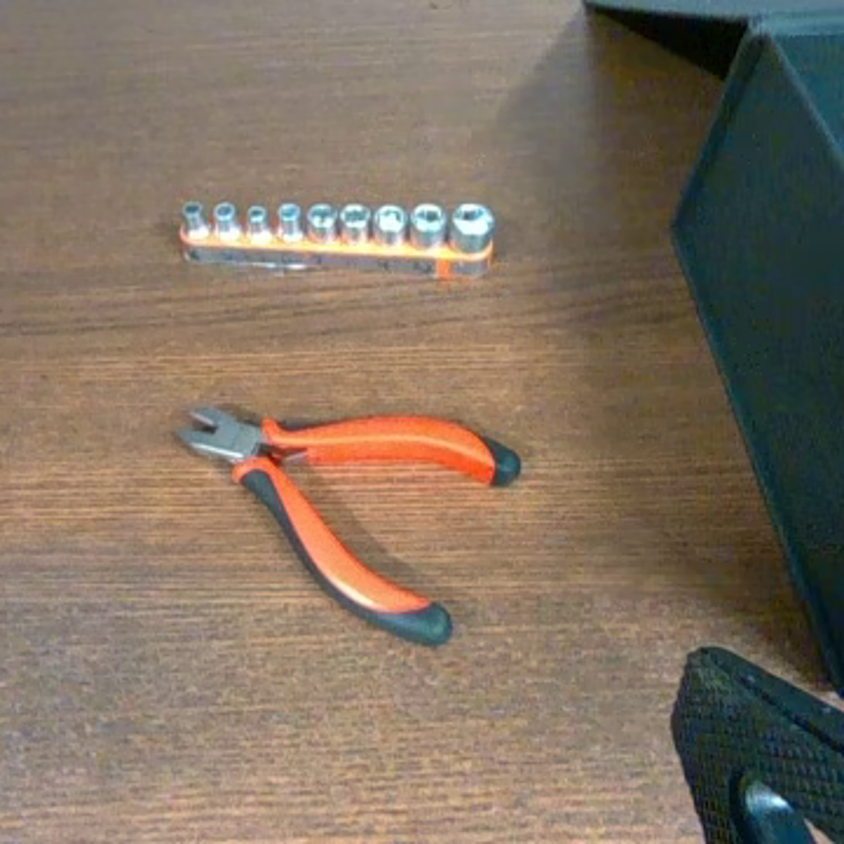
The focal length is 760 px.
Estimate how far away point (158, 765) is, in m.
0.206
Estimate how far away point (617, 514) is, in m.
0.237
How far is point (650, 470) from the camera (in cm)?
24.4
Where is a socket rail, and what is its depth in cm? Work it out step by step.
Pixel: (385, 237)
Endpoints: (181, 238), (491, 241)
Apparent size = sqrt((491 - 181)^2 + (241 - 238)^2) = 310 px
Physical size: about 11.8 cm
Depth = focal length * physical size / apparent size = 760 * 11.8 / 310 = 28.9 cm
